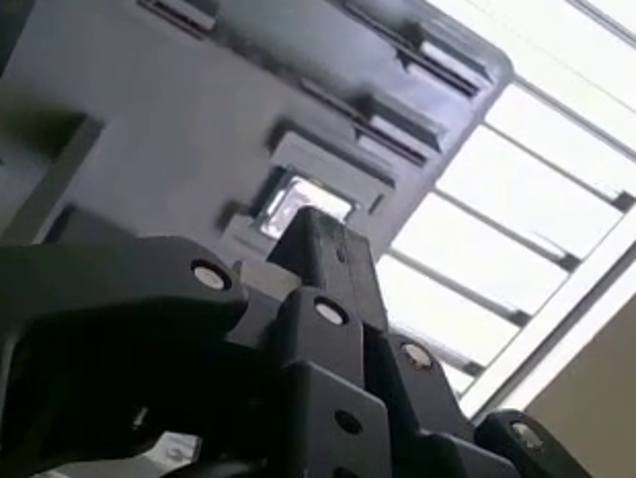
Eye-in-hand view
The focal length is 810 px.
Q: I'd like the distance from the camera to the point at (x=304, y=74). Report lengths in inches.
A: 13.8
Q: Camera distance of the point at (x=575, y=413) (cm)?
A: 149.2
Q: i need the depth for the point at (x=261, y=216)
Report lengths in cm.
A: 37.3
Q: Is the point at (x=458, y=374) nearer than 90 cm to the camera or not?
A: Yes
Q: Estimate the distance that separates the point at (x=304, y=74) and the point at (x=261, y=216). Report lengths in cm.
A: 6.7
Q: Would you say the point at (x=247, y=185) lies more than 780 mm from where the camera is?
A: No
